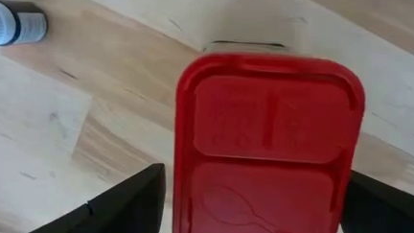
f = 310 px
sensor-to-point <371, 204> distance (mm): 80
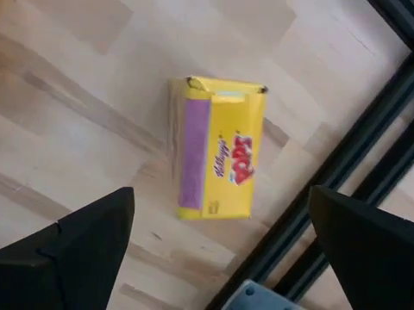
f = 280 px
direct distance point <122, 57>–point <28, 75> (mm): 77
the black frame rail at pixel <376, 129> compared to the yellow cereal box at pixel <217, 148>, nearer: yellow cereal box
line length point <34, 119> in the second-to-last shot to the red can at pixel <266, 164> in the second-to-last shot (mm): 139
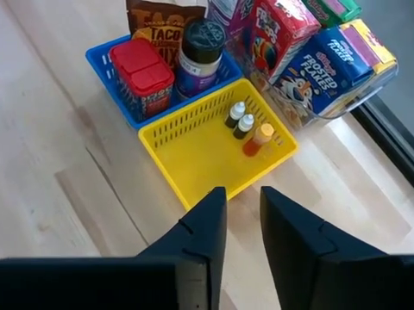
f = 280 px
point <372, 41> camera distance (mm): 307
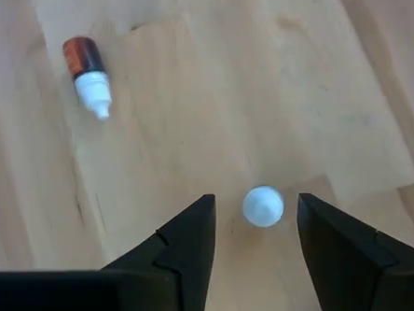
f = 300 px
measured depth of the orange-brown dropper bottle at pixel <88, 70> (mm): 177
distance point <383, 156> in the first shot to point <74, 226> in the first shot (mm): 159
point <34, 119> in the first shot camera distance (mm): 168
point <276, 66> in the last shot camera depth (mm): 170
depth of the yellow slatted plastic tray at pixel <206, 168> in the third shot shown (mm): 355
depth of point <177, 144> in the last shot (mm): 178
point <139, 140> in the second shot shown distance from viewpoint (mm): 251
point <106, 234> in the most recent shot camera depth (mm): 182
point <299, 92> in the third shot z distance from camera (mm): 355
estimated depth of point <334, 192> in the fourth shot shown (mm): 155
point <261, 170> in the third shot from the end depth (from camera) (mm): 280
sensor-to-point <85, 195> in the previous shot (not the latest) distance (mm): 321
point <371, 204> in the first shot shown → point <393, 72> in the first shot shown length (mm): 98
